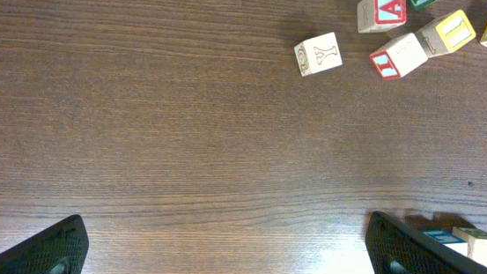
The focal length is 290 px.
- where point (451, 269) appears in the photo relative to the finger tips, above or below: below
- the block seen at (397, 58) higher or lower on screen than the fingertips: higher
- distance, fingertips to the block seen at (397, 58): 25 cm
